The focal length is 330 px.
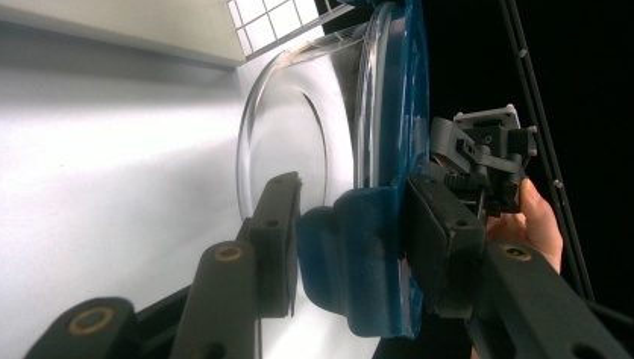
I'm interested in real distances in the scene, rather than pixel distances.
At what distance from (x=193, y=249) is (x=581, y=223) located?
1169mm

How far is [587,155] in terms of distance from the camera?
946 mm

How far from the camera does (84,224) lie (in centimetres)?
15.8

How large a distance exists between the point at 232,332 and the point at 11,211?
142 mm

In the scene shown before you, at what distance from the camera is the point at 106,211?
0.168 metres

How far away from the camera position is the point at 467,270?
7.4 centimetres

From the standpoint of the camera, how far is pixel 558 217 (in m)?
0.997

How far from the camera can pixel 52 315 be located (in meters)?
0.139

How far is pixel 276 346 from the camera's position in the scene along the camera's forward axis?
0.254 m

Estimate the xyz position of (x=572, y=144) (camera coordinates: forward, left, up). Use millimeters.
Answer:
(957, -754, 103)

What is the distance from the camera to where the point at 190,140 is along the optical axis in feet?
0.753

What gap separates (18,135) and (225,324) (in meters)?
0.154

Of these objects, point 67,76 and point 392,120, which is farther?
point 67,76

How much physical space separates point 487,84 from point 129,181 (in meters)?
1.100

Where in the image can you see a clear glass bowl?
[290,140]

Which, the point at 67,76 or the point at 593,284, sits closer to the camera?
the point at 67,76

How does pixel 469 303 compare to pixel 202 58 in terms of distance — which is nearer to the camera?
pixel 469 303

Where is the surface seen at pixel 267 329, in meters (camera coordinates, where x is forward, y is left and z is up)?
(0.250, 0.037, -0.114)
